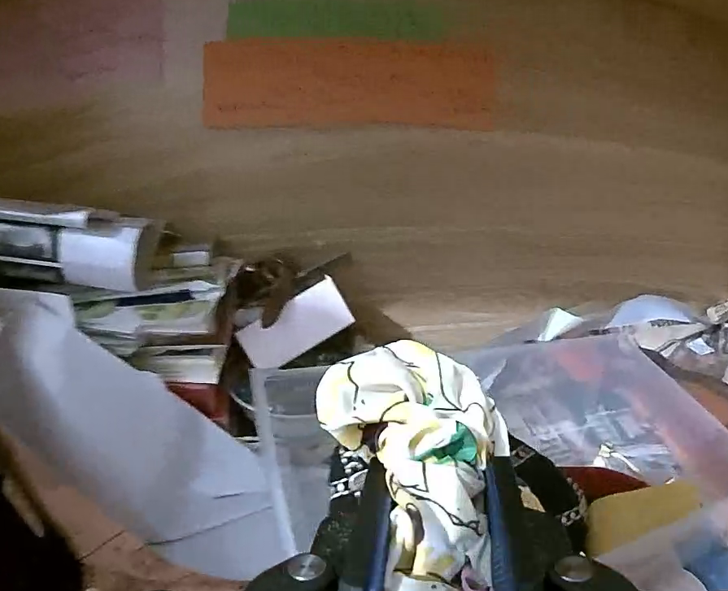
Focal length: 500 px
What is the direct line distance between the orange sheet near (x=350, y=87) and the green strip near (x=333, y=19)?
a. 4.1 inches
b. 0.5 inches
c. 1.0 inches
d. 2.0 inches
d.
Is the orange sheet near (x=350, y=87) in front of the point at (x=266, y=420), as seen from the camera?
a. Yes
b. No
b.
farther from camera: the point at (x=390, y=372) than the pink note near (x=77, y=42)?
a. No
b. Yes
a.
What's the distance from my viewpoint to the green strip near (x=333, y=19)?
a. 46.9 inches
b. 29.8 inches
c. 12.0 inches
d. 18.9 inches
c.
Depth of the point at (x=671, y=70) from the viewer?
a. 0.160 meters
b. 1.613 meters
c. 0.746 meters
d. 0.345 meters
d.
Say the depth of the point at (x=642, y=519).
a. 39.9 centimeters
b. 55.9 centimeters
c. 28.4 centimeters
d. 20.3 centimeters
d.
